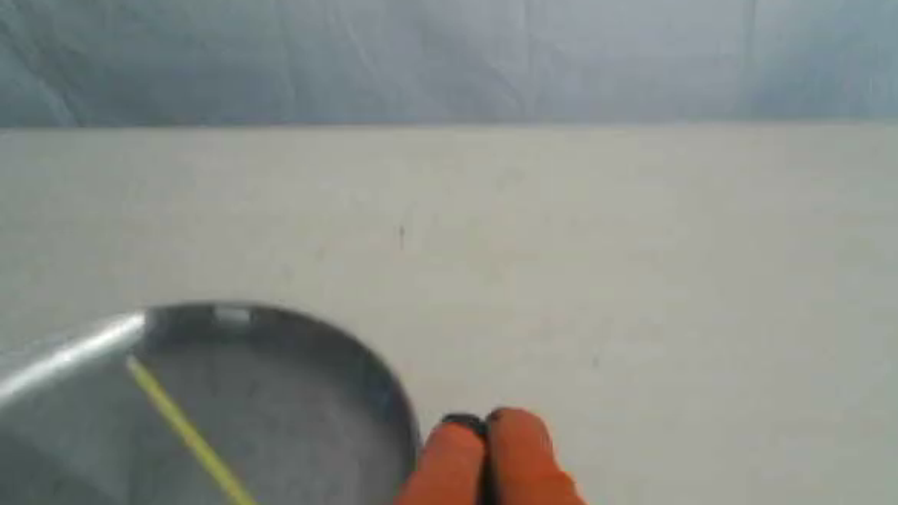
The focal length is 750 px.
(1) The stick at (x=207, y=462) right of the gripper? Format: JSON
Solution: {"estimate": false}
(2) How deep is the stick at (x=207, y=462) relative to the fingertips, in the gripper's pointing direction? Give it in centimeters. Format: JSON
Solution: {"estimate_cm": 20.1}
